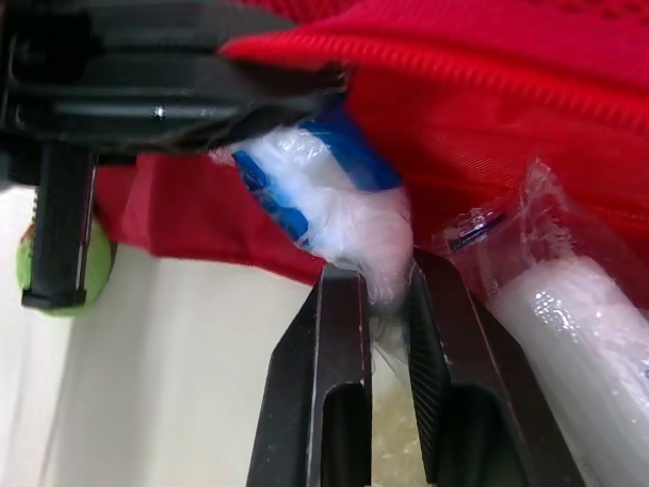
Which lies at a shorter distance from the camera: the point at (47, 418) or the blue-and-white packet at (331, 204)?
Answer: blue-and-white packet at (331, 204)
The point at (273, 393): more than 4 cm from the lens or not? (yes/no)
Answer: yes
